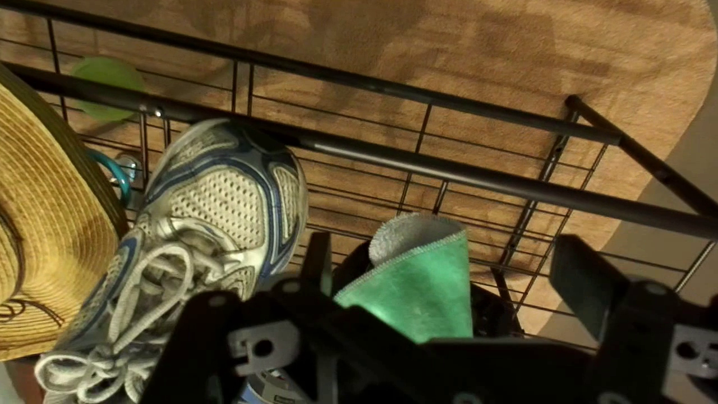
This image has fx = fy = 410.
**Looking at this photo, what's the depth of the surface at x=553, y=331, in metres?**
0.745 metres.

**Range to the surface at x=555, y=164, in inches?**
22.5 inches.

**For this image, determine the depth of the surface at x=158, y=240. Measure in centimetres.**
23.9 centimetres.

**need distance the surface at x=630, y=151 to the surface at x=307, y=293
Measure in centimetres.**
40.7 centimetres.

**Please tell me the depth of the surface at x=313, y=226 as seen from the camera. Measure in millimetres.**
664 millimetres.

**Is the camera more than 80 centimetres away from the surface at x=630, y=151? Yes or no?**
No.

